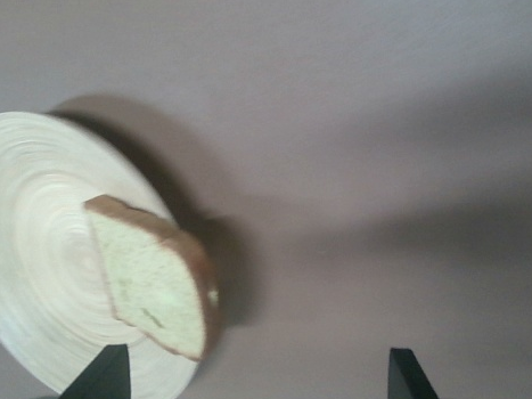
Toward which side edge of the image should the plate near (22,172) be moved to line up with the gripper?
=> Right.
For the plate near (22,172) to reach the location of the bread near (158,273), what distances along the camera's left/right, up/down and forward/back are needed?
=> Right by 153mm / down by 78mm / back by 85mm.
